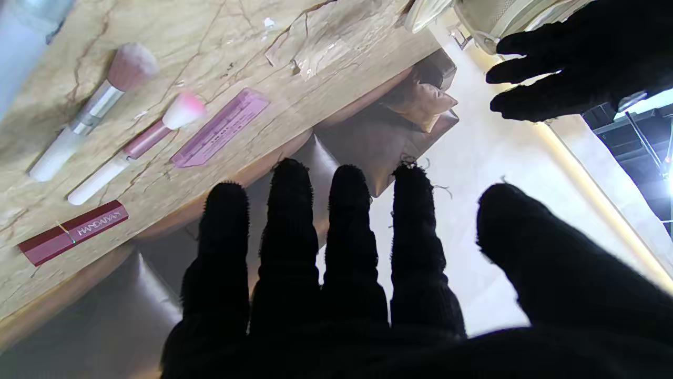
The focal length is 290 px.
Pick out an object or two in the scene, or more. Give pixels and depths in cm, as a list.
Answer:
- red box (74, 232): 27.6 cm
- palette (221, 128): 29.8 cm

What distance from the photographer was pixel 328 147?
26.39 inches

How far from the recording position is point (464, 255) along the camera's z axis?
709mm

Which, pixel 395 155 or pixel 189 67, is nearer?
pixel 189 67

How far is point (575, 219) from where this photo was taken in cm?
90.6

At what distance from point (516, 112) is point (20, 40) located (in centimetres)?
30.3

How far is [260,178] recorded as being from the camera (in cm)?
58.4

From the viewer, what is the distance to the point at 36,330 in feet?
1.309

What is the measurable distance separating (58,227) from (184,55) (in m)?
0.224

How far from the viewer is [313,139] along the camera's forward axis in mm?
665

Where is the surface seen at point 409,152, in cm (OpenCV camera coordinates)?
(19.1, -9.3, 75.4)

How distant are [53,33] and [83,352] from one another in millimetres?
493

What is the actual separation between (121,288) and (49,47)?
0.448 metres

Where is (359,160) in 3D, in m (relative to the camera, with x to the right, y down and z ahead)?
(0.056, -0.067, 0.687)

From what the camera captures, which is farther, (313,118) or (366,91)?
(366,91)

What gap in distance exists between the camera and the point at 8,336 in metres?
0.384

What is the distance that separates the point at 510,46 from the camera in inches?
10.62

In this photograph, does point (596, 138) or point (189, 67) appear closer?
point (189, 67)
